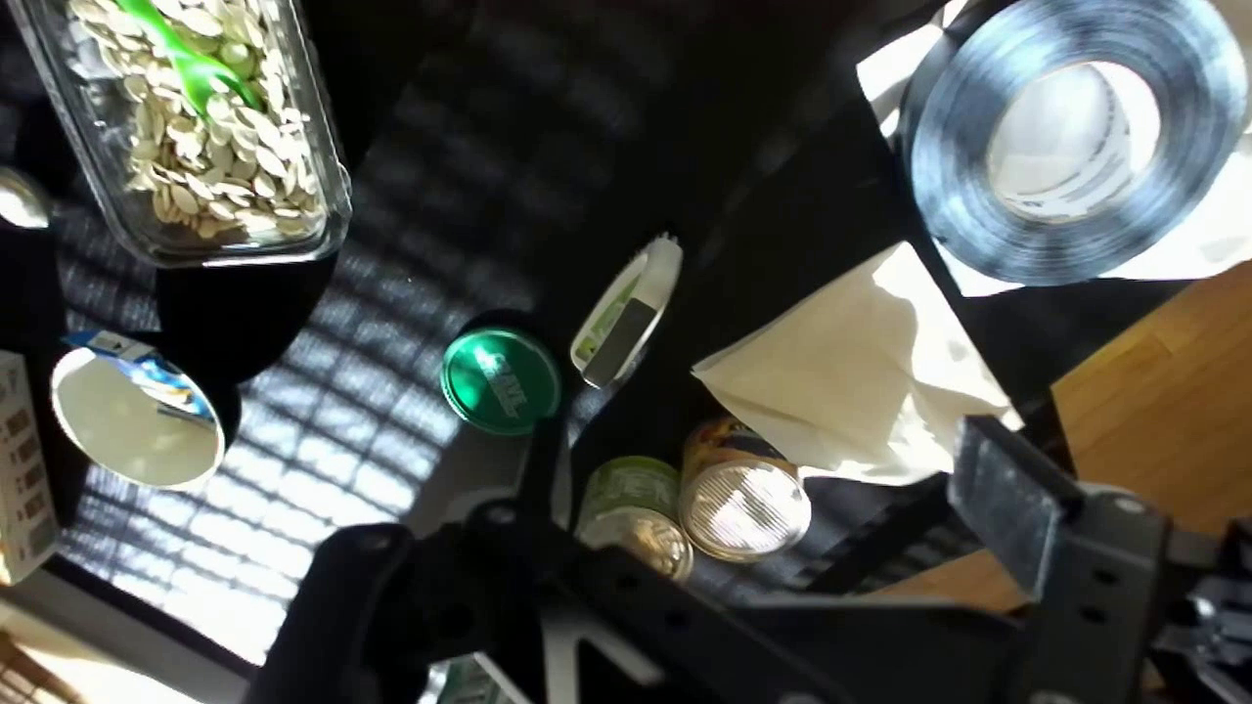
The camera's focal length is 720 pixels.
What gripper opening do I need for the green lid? 8.6 cm.
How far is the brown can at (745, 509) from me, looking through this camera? 47.7 cm.
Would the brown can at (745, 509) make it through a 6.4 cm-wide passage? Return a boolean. False
